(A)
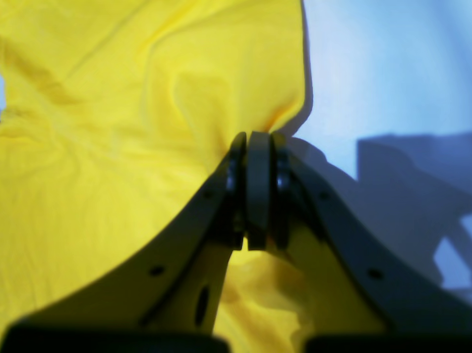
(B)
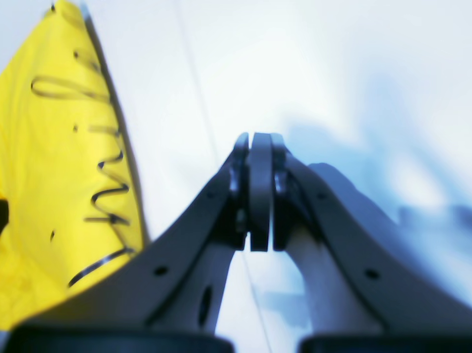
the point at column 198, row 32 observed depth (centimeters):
19.9
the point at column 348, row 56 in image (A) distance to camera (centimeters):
13.3
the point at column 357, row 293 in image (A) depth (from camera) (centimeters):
5.2
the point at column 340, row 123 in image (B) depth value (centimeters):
15.8
